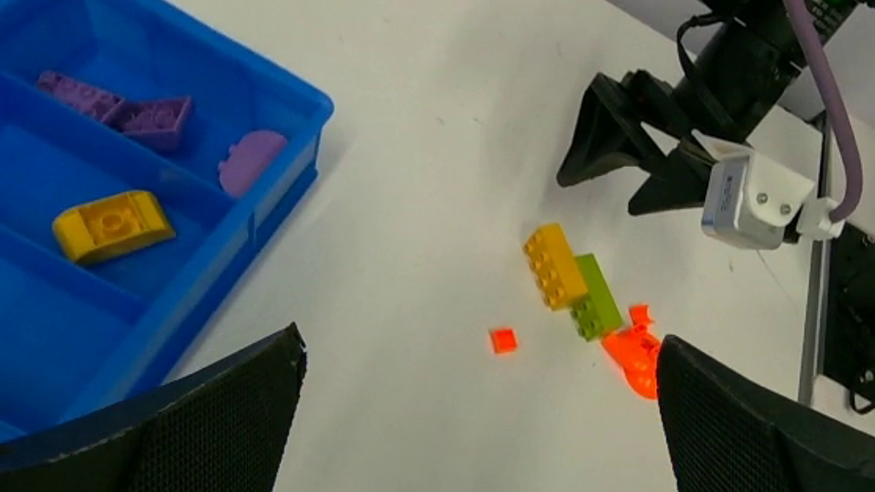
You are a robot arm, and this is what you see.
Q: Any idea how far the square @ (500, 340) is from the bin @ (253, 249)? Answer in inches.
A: 7.4in.
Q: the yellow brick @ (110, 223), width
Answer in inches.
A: 1.5in.
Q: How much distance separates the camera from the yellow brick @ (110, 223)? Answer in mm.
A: 392mm.
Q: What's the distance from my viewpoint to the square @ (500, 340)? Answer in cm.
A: 46.6cm.
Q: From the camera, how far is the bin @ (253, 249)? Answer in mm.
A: 421mm.
